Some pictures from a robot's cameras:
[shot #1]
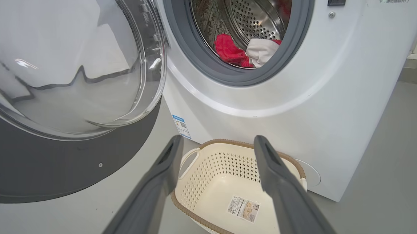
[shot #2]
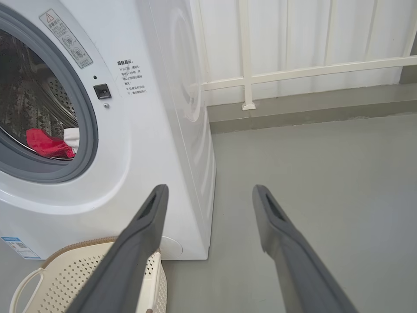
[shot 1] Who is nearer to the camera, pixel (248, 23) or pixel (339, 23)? pixel (339, 23)
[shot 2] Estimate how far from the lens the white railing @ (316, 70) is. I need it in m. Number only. 1.018
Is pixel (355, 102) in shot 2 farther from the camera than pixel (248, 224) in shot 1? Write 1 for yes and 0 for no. 1
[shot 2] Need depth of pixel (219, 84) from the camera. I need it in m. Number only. 1.088
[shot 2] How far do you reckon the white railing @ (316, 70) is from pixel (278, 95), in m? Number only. 0.212
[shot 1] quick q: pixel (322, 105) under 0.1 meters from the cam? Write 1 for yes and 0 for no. 0
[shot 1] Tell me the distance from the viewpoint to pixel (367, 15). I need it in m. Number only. 0.201
